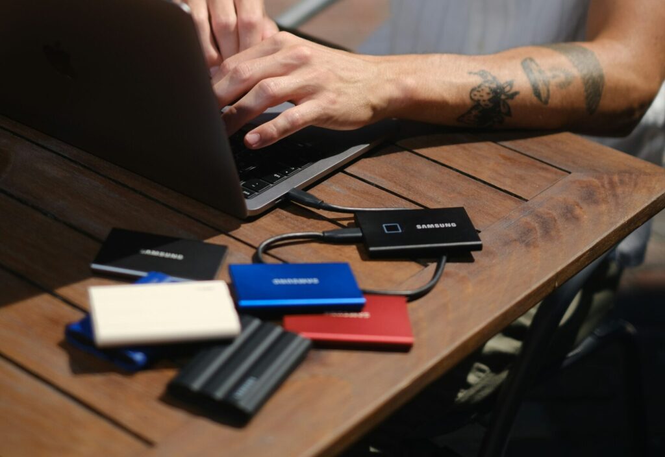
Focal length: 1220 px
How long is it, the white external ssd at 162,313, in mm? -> About 83 mm
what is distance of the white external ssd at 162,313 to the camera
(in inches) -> About 27.7 in
